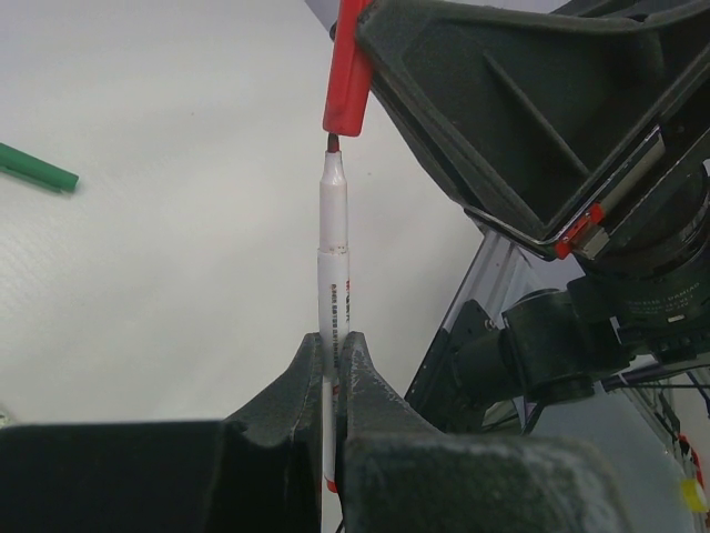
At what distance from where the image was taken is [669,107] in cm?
12.6

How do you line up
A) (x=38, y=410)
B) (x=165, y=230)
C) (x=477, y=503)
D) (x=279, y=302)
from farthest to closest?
(x=279, y=302) → (x=165, y=230) → (x=38, y=410) → (x=477, y=503)

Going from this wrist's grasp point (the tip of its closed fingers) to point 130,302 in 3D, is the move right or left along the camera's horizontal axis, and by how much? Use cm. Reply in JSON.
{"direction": "left", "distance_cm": 13.1}

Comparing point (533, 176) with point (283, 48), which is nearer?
point (533, 176)

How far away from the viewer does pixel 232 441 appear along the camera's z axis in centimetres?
3.9

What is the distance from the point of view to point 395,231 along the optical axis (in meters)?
0.474

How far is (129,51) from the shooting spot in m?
0.336

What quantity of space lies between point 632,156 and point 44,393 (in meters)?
0.271

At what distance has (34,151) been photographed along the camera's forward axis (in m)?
0.258

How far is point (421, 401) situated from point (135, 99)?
0.336 metres

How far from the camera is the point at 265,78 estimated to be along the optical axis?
436 millimetres

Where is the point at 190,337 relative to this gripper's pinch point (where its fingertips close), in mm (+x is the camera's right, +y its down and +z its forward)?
(-100, 17, 125)

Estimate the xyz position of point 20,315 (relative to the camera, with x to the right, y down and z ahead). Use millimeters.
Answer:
(-175, 23, 219)

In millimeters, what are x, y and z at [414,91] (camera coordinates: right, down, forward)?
(14, -45, 108)

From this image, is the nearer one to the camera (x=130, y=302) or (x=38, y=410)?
(x=38, y=410)

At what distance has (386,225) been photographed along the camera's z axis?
0.467m

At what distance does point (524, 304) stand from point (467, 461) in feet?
1.147

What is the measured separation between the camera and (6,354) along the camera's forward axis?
0.686ft

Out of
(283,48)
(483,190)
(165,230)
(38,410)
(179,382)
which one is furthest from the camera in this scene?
(283,48)

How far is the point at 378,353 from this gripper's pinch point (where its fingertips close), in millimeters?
236

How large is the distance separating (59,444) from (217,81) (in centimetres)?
41.4

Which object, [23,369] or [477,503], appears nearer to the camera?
[477,503]

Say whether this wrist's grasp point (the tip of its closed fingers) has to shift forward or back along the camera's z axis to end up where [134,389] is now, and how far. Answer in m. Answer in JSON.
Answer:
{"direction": "forward", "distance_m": 0.092}

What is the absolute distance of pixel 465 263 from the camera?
54.9 cm

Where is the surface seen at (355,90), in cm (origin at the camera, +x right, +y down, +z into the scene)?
(-0.1, -4.6, 11.1)

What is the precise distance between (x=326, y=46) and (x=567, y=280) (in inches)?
18.71

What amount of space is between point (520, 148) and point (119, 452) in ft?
0.409
